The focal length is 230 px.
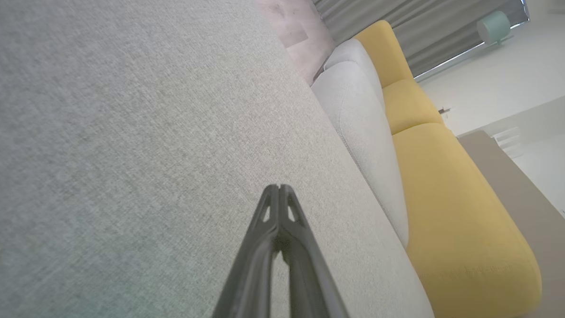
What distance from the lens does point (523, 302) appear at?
678mm

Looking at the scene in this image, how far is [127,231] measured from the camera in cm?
11.2

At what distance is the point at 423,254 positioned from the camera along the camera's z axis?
2.632ft

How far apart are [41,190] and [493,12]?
12.970 ft

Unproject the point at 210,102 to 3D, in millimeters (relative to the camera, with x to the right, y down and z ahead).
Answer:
(-56, -44, 182)

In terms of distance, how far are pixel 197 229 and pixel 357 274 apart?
20.8cm

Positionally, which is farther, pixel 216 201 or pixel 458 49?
pixel 458 49

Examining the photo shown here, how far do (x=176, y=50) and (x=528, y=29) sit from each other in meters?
3.981

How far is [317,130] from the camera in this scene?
340 mm

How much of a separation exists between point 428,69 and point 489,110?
1.800m

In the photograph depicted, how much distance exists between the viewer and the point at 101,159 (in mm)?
114

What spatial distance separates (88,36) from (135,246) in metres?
0.121

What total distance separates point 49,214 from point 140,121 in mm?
65

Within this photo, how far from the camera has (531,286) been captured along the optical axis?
25.85 inches

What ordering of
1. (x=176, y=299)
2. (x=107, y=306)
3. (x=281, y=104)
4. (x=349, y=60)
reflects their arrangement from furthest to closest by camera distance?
(x=349, y=60)
(x=281, y=104)
(x=176, y=299)
(x=107, y=306)

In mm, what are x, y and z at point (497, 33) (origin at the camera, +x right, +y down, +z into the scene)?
(2342, -1370, 2521)

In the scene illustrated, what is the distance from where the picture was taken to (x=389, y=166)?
852 millimetres

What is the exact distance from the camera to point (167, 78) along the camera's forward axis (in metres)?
0.160

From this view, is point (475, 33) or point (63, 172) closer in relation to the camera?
point (63, 172)

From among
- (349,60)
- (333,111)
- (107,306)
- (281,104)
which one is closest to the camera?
(107,306)

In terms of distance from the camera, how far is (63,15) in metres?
0.122

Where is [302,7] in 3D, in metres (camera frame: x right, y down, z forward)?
(0.209, -1.585, 2.498)

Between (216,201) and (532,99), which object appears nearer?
(216,201)
